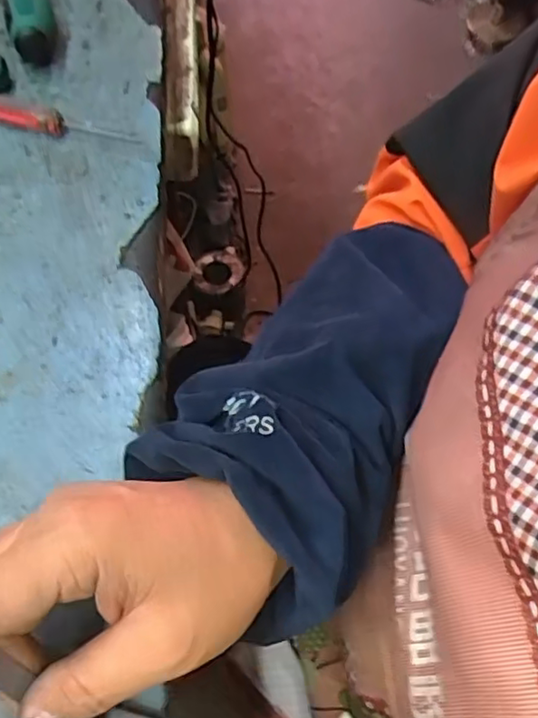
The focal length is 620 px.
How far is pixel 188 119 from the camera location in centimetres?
49.0

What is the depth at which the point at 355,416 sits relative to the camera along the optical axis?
0.897 feet

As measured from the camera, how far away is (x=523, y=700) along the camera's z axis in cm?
18.2

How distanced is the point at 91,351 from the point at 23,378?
0.04m

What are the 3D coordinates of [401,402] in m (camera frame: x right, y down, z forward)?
(0.060, 0.024, 0.293)

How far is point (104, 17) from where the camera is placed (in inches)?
19.21

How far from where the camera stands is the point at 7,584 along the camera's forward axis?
0.620 ft

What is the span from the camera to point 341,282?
323 millimetres

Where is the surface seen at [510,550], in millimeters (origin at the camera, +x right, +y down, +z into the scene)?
(76, 63, 194)

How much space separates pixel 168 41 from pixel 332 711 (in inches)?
18.43

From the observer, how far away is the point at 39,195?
1.320ft

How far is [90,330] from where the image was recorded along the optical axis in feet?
1.15

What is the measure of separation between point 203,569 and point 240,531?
2.3cm

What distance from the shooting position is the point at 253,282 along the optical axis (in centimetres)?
139.0

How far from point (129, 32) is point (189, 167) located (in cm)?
9.2

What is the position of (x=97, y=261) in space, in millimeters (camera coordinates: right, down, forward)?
(-101, -51, 375)

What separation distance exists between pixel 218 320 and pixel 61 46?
2.716 feet

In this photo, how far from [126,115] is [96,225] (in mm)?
90
